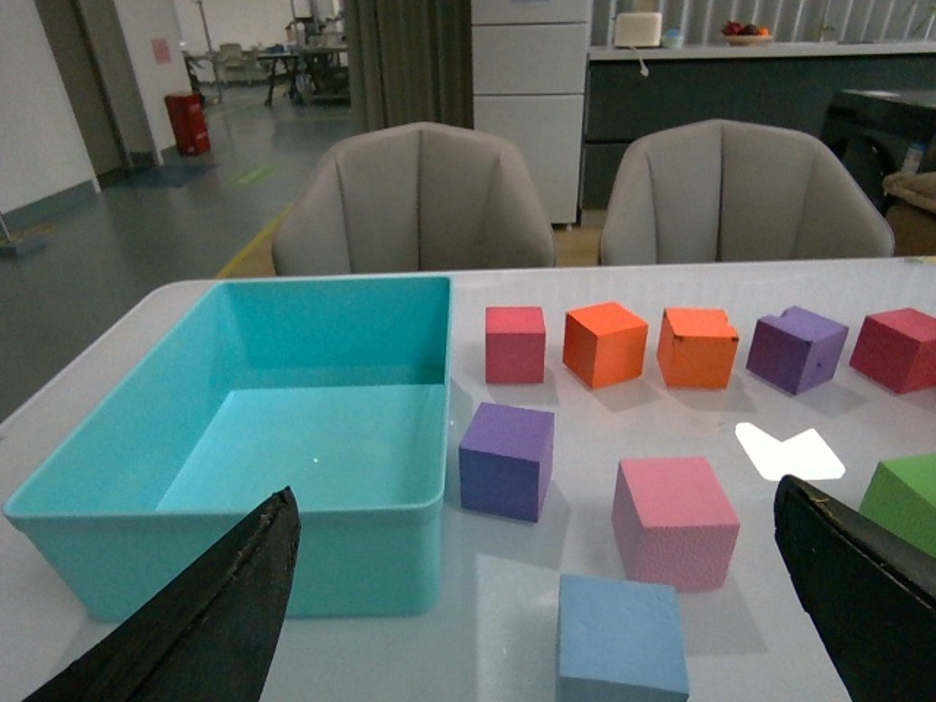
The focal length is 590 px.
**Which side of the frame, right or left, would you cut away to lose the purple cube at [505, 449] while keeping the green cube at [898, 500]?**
Left

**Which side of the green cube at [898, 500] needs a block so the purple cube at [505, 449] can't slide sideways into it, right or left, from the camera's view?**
Left

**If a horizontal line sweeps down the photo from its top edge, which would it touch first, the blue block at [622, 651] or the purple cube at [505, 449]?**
The purple cube

